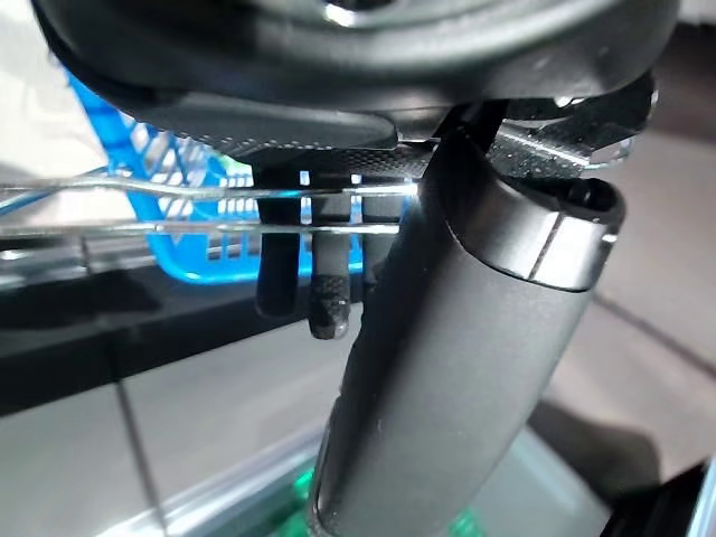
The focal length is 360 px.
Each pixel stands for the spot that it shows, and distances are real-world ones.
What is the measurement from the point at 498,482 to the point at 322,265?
842 mm

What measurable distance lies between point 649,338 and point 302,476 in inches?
33.84

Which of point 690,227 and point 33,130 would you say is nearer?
point 33,130

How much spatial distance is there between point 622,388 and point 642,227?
426 mm

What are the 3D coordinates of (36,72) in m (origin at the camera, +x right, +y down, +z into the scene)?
(-0.443, -0.259, 0.481)

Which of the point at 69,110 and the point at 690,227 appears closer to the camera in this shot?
the point at 69,110

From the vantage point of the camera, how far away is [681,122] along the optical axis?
73.0cm

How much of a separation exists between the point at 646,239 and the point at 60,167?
114.3 cm

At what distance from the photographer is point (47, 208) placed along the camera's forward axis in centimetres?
57.2

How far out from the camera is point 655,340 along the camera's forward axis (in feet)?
2.831

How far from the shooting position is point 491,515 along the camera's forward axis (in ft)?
2.471

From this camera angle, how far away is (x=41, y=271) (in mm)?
547

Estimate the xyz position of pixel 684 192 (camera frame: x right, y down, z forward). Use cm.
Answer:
(66.4, -15.1, 75.6)

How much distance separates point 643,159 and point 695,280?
0.283 m

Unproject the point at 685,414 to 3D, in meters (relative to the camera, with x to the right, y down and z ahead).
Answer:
(0.754, 0.355, 0.855)

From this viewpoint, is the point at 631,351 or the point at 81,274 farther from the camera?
the point at 631,351

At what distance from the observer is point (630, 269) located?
0.860 metres

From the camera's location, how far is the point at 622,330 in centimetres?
90.9

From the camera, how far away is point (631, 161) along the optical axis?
2.654 ft

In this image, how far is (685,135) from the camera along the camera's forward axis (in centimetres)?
73.2

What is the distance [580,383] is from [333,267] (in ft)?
3.534
